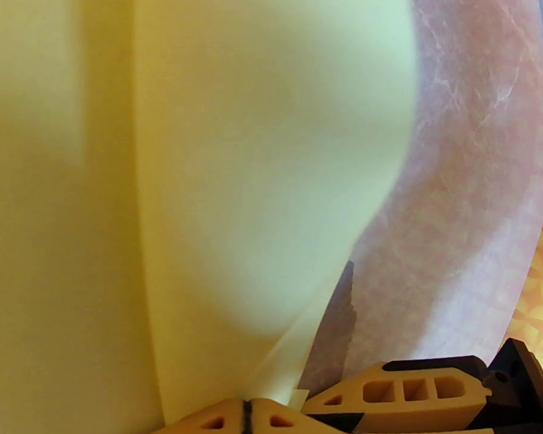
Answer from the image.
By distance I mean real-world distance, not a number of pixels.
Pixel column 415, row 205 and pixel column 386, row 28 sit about 5.9 cm from each other.
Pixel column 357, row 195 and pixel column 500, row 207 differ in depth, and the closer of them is pixel column 357, row 195.
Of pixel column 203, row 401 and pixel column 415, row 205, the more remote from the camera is pixel column 415, row 205.
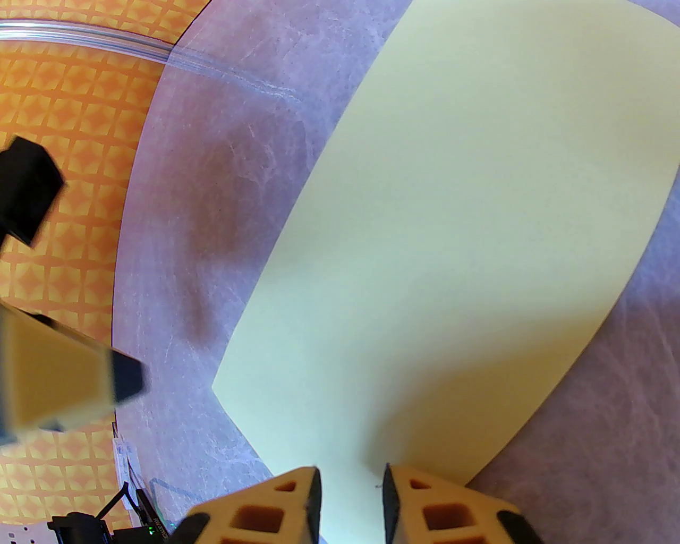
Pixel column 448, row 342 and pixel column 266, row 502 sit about 5.9 cm from each other.
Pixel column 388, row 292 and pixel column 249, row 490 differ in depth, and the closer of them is pixel column 249, row 490.
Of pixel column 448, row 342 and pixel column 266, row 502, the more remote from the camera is pixel column 448, row 342.
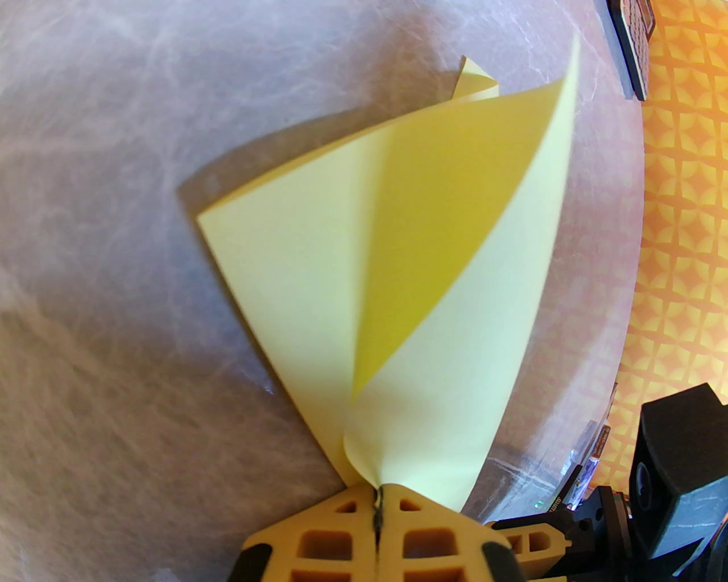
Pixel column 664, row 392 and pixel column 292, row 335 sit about 70.6 cm from each other.
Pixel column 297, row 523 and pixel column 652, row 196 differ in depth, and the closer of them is pixel column 297, row 523.
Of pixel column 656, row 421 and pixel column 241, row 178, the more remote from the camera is pixel column 656, row 421.
